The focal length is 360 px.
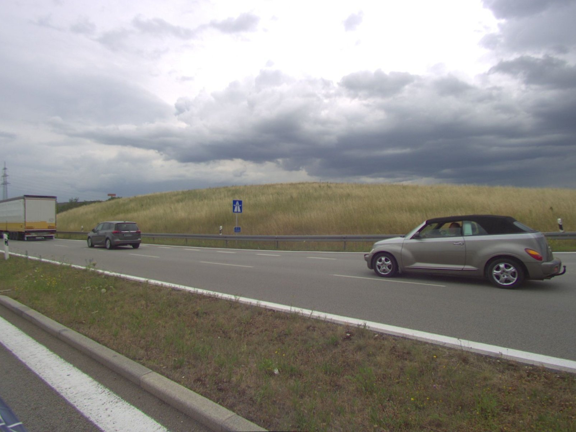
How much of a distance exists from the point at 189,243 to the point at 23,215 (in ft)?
59.5

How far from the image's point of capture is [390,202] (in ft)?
101

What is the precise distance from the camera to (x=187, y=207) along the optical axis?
139 feet

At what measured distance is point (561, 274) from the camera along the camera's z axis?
6937 mm

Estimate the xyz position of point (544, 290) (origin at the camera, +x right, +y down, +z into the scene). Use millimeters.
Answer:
(4923, 1401, 7184)

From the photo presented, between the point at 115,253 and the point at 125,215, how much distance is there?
106 feet

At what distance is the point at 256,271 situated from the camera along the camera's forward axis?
10.5 meters

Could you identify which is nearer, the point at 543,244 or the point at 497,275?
the point at 543,244

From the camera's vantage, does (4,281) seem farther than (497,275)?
Yes

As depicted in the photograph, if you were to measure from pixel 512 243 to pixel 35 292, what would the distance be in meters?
9.89

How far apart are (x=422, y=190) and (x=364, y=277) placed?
32.0 m

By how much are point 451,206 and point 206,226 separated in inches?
785

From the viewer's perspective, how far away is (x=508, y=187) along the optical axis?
121 ft

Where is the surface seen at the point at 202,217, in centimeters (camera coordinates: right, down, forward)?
(-824, 11, 3417)

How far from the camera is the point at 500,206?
24.7 m

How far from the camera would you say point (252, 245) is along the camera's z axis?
24143 millimetres

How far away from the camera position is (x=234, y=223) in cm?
3116

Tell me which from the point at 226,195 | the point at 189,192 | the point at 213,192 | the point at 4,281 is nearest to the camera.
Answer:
the point at 4,281

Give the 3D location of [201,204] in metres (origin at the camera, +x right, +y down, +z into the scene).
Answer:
(-10.77, -1.42, 44.25)

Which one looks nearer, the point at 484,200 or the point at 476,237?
the point at 476,237

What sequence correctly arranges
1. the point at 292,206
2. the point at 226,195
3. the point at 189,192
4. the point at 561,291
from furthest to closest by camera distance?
the point at 189,192
the point at 226,195
the point at 292,206
the point at 561,291

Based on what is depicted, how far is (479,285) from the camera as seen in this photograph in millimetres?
7852

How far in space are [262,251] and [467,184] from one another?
3290cm
